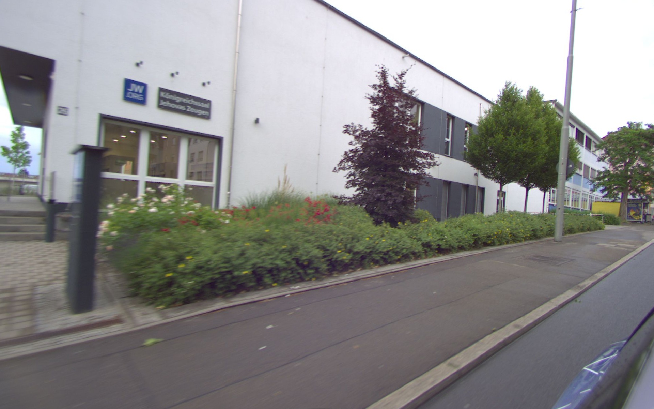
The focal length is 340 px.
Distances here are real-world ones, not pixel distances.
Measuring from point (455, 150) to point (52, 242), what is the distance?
21.0m

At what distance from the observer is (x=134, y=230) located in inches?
228

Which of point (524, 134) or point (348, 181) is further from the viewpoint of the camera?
point (524, 134)

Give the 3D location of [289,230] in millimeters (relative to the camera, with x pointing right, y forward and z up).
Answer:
(-585, 5875, -505)

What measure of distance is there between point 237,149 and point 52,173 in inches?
206

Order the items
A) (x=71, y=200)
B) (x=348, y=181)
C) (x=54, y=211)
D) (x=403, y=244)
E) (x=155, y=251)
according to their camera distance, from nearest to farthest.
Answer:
1. (x=155, y=251)
2. (x=403, y=244)
3. (x=54, y=211)
4. (x=71, y=200)
5. (x=348, y=181)

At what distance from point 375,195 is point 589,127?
41852 mm

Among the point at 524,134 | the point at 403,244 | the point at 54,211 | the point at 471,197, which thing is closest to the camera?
the point at 403,244

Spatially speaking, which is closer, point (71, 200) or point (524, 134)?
point (71, 200)

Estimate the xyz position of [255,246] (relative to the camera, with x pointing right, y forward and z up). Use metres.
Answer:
(-1.04, 5.26, -0.68)

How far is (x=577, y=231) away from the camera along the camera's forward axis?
16072 mm

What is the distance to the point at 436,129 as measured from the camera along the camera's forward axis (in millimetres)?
20355

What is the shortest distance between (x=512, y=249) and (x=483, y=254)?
1.80 metres

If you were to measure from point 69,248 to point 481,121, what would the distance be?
19066mm

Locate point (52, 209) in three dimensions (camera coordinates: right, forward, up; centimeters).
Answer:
(-608, 761, -18)

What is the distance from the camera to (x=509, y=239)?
35.7 ft

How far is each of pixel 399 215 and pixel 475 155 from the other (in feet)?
32.5

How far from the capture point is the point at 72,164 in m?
8.92

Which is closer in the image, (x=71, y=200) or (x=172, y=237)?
(x=172, y=237)

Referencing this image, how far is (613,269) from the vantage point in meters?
7.43

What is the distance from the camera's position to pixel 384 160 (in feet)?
36.8

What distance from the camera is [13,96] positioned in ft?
41.5

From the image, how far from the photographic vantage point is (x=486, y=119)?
17882 mm
